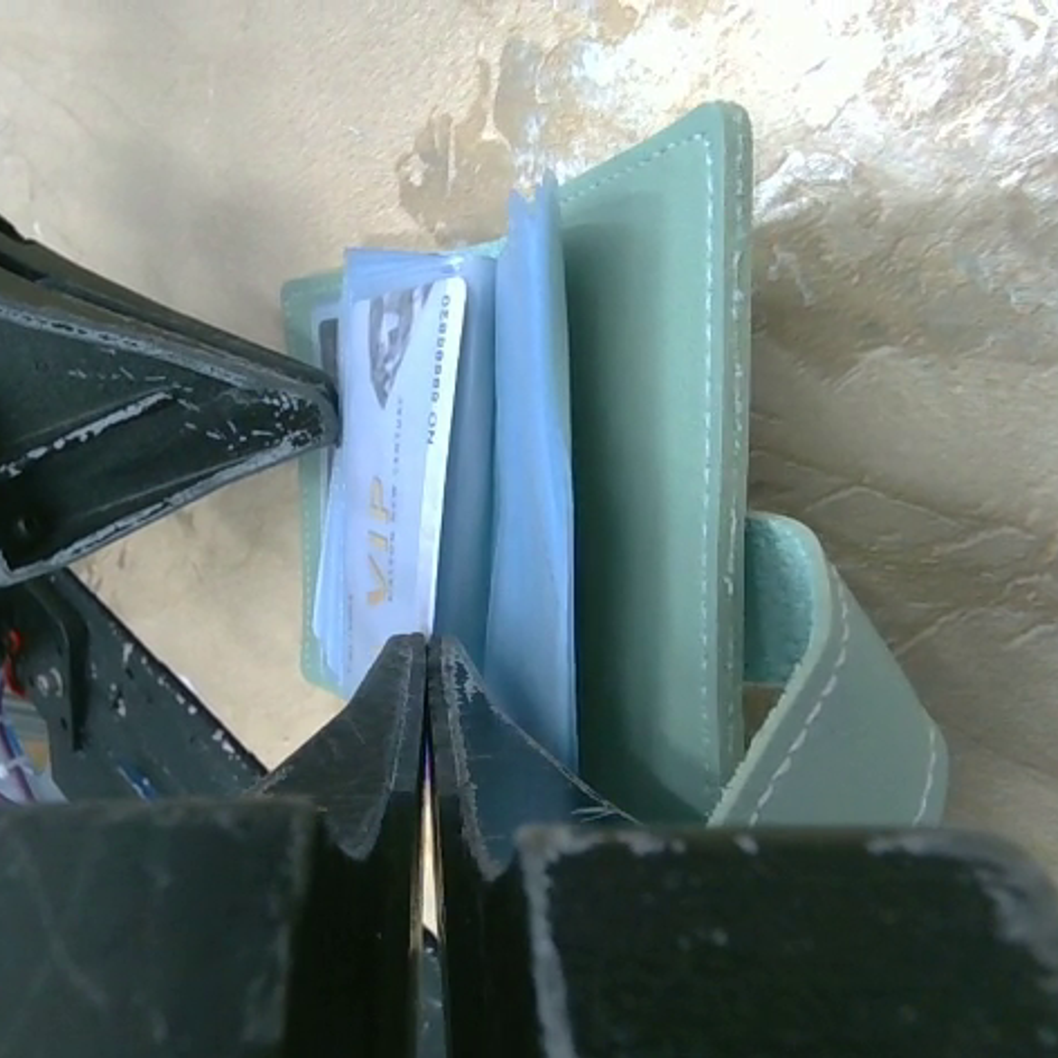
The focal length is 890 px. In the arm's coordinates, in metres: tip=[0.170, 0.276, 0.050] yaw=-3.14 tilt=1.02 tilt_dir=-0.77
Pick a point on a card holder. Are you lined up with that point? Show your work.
Card holder: pixel (700, 604)
Where the gripper would land if lowered straight down: (576, 613)
Error right in the picture: about 0.048 m
Error up in the picture: about 0.020 m
Picture right, in the arm's axes = (cos(yaw), sin(yaw)) = (cos(-3.14), sin(-3.14)) = (-1.000, -0.002)
Picture up, in the arm's axes = (-sin(yaw), cos(yaw)) = (0.002, -1.000)
Move = error right * picture right + error up * picture up = 0.048 * (-1.000, -0.002) + 0.020 * (0.002, -1.000) = (-0.048, -0.020) m
Target = tip + move = (0.170, 0.276) + (-0.048, -0.020) = (0.122, 0.256) m
Distance to move = sqrt((-0.048)^2 + (-0.020)^2) = 0.052 m
Lined up (within 0.02 m)? 0.052 >= 0.02, so no
